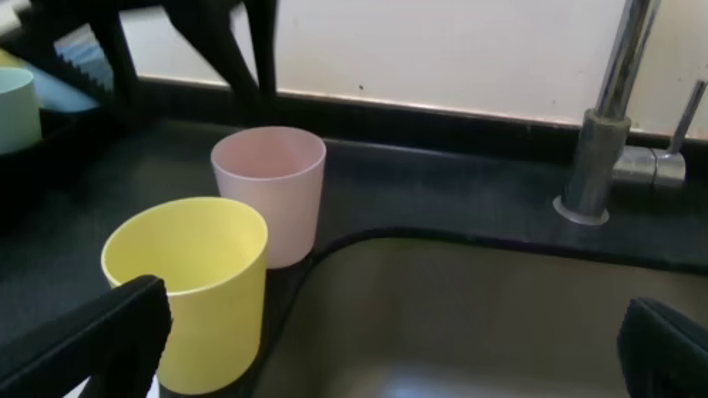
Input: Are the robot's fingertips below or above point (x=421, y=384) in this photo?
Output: Above
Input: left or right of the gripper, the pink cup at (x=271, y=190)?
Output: Left
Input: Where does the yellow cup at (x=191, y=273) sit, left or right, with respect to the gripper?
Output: Left
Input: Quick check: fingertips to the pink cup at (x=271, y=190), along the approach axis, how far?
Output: 17.7 cm
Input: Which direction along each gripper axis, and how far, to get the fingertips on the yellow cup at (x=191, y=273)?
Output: Left by 12.4 cm, down by 12.0 cm, forward by 13.7 cm
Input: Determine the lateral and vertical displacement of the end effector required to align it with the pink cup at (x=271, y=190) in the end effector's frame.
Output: Left by 8.2 cm, down by 8.7 cm
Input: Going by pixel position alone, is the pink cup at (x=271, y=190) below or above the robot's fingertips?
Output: Above
